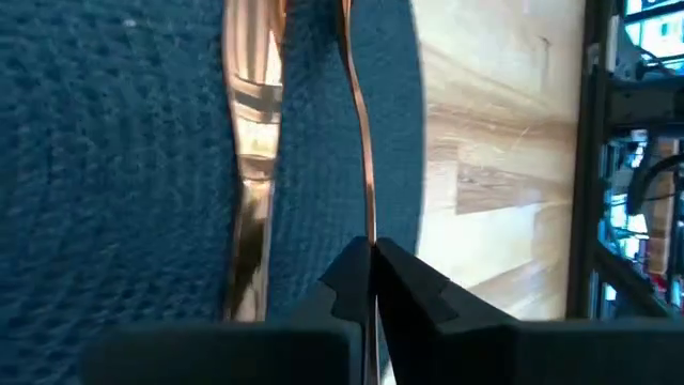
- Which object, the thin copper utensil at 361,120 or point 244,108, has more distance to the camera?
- The thin copper utensil at 361,120.
